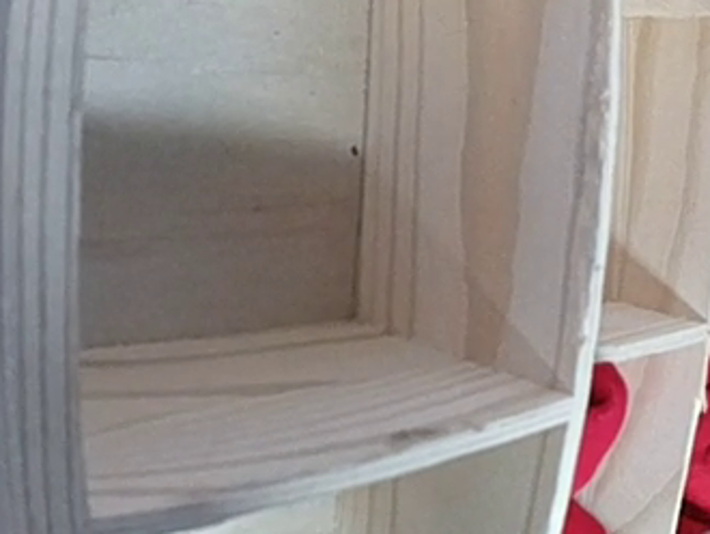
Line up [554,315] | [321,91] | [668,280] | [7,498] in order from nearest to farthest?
1. [7,498]
2. [554,315]
3. [321,91]
4. [668,280]

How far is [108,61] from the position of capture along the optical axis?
104 mm

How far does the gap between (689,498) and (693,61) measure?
128 mm

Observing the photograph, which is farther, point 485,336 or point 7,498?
point 485,336

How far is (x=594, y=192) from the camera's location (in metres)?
0.10

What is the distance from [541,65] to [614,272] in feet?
0.29

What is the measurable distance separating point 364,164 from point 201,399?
6.1 centimetres

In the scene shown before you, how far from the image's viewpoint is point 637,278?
174 mm

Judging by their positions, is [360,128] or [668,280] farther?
[668,280]

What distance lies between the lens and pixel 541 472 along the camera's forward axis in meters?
0.11

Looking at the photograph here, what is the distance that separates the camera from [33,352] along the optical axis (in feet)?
0.17

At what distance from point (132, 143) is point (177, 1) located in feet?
0.08

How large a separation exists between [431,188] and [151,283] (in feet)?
0.16

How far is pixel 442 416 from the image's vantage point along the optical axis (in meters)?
0.09

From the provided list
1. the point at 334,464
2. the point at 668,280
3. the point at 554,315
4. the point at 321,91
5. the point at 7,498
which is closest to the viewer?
the point at 7,498

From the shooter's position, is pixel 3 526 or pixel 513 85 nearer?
pixel 3 526

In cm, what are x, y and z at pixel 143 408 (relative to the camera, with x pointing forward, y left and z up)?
(9.1, 2.7, -1.8)

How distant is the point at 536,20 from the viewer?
104 millimetres

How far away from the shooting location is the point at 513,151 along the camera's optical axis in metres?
0.11

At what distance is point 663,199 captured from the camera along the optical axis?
0.539 ft

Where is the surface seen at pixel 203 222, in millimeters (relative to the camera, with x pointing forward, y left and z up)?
(120, 25, 7)

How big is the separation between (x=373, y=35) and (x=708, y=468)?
0.511 feet

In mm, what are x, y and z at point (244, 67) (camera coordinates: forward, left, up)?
(119, 18, 33)
